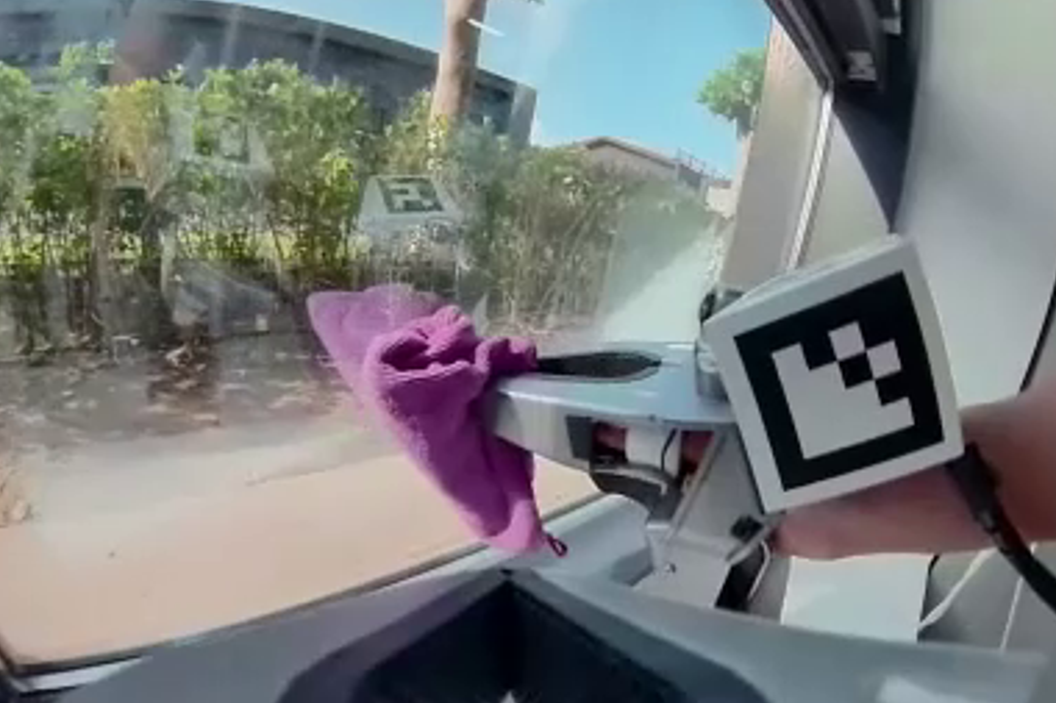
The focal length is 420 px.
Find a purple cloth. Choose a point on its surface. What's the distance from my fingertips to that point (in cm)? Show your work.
Where the fingertips would meet: pixel (530, 555), depth ≈ 11.0 cm
Purple cloth: pixel (415, 359), depth ≈ 19.2 cm
Forward = object depth - fingertip depth = 19.2 - 11.0 = 8.2 cm
Right of the fingertips ≈ -4.8 cm
Down from the fingertips ≈ -5.5 cm
Straight-line distance = sqrt(forward^2 + right^2 + down^2) = sqrt(8.2^2 + (-4.8)^2 + (-5.5)^2) = 11.0 cm
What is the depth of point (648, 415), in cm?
14.2
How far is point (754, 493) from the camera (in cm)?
11.9
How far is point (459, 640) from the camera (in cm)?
8.2
